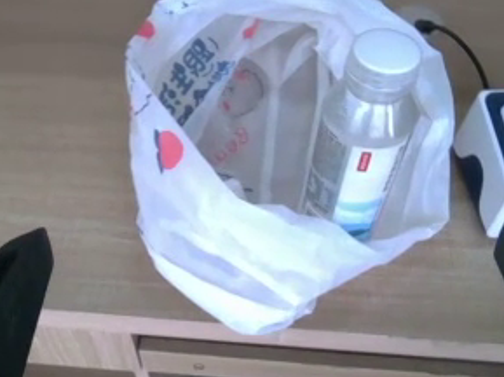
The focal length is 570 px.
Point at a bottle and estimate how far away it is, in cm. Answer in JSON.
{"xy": [370, 112], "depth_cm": 31.4}
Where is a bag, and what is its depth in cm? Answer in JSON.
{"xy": [239, 46], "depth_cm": 53.0}
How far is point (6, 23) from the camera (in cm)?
59.7
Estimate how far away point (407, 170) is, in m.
0.46
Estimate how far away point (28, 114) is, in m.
0.53
